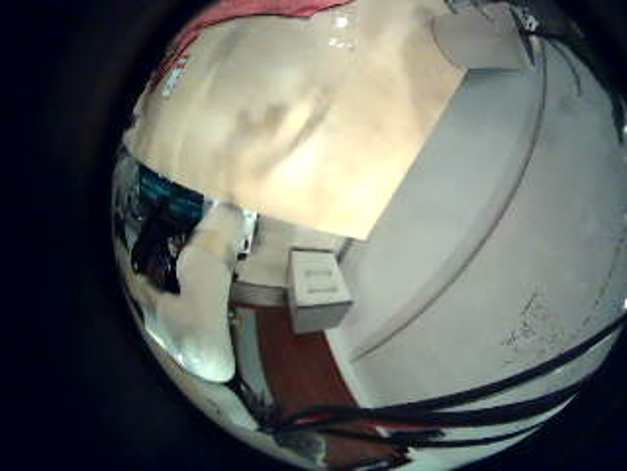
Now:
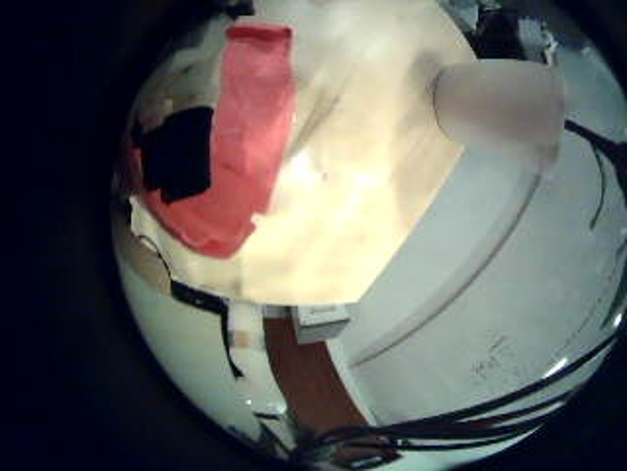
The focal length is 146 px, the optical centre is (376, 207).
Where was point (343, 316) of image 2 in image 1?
[345, 298]
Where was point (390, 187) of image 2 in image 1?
[405, 80]
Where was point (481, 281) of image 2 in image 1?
[498, 234]
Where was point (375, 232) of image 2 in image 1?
[391, 124]
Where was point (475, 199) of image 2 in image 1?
[481, 155]
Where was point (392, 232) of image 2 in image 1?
[408, 133]
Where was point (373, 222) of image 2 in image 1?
[390, 110]
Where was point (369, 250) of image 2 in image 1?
[385, 148]
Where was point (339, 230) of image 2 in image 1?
[358, 106]
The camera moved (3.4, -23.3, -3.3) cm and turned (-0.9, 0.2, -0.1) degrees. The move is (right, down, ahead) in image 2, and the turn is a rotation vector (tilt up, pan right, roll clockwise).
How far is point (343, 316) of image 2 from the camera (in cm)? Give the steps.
In image 1: (345, 298)
Lens distortion: too large to triangulate
Estimated depth ≈ 98.8 cm
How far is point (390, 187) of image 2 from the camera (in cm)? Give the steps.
In image 1: (405, 80)
Lens distortion: too large to triangulate
Estimated depth ≈ 27.2 cm
